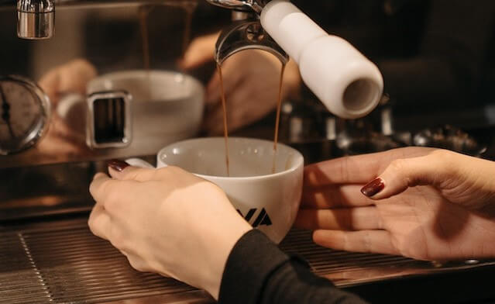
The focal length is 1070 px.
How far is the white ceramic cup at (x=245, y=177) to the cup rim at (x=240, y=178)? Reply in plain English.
Approximately 0.3 cm.
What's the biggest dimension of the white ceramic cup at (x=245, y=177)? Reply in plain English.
Probably 12.2 cm.
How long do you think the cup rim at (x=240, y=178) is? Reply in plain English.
Looks like 10.4 cm.
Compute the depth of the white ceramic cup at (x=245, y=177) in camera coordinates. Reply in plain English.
It's 71.5 cm away.
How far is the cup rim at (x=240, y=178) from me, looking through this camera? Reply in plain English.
Depth: 71.4 cm.
